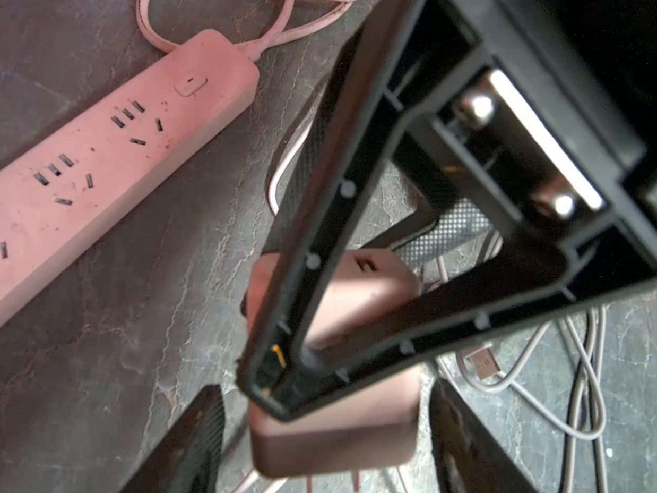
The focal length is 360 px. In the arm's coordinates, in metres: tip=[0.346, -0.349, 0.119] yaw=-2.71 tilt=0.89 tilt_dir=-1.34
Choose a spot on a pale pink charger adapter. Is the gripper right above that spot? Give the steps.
Pale pink charger adapter: at (333, 433)
Where the gripper would land: (326, 399)
Error right in the image ≈ -0.001 m
Error up in the image ≈ -0.005 m
Image right, in the arm's axes = (cos(yaw), sin(yaw)) = (cos(-2.71), sin(-2.71)) = (-0.908, -0.418)
Image up, in the arm's axes = (-sin(yaw), cos(yaw)) = (0.418, -0.908)
Move = error right × image right + error up × image up = -0.001 × (-0.908, -0.418) + (-0.005) × (0.418, -0.908) = (-0.001, 0.005) m
Target = tip + move = (0.346, -0.349) + (-0.001, 0.005) = (0.345, -0.344) m
Length of the move = √((-0.001)² + 0.005²) = 0.005 m
Lined up (within 0.02 m)? 0.005 < 0.02, so yes
